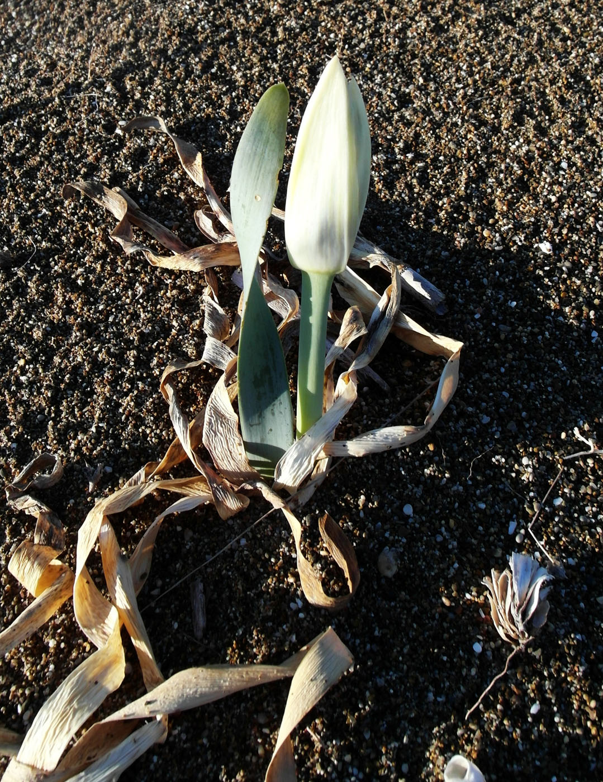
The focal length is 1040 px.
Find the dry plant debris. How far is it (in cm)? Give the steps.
Position in the image: (518, 598)
Edge pixels: (512, 643), (524, 553)
Size in pixels = √((524 − 512)² + (643 − 553)²) = 91 px
True size ≈ 3.5 cm
Depth = focal length × true size / size in pixels = 1040 × 3.5 / 91 = 40.0 cm
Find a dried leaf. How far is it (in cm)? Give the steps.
Position in the image: (74, 704)
Edge pixels: (29, 764), (118, 621)
Size in pixels = √((118 − 29)² + (764 − 621)²) = 168 px
True size ≈ 6.0 cm
Depth = focal length × true size / size in pixels = 1040 × 6.0 / 168 = 37.1 cm
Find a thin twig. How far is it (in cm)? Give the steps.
Position in the image: (210, 559)
Edge pixels: (140, 611), (274, 508)
Size in pixels = √((274 − 140)² + (611 − 508)²) = 169 px
True size ≈ 6.9 cm
Depth = focal length × true size / size in pixels = 1040 × 6.9 / 169 = 42.5 cm
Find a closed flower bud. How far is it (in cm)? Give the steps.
Position in the image: (328, 175)
Edge pixels: (316, 272), (338, 60)
Size in pixels = √((338 − 316)² + (272 − 60)²) = 213 px
True size ≈ 6.8 cm
Depth = focal length × true size / size in pixels = 1040 × 6.8 / 213 = 33.2 cm
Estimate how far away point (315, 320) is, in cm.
37.5
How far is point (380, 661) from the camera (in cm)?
39.5
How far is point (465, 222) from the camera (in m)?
0.52
